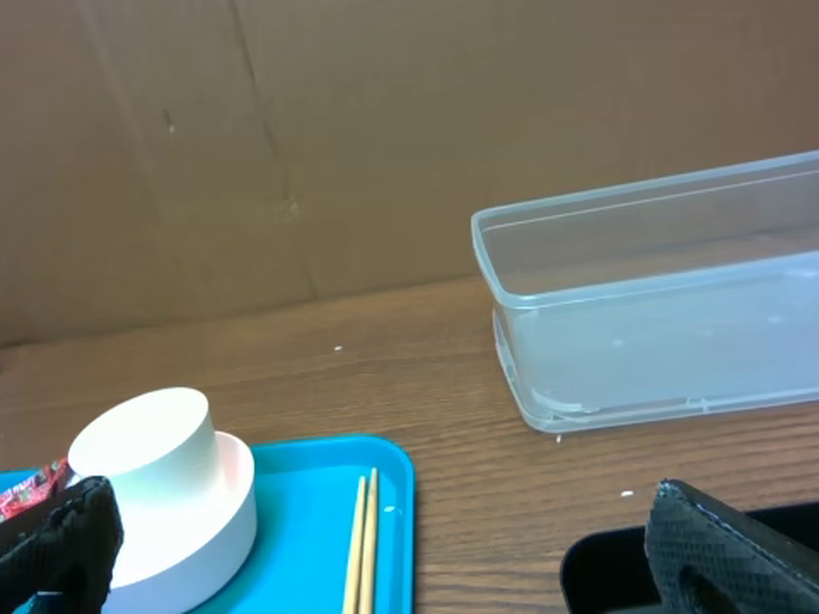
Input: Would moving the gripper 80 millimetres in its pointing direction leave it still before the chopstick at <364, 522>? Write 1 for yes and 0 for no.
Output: 1
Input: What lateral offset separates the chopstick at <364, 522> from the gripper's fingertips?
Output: Close to 11 millimetres left.
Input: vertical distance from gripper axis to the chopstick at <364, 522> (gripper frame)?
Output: Estimate: 184 millimetres down.
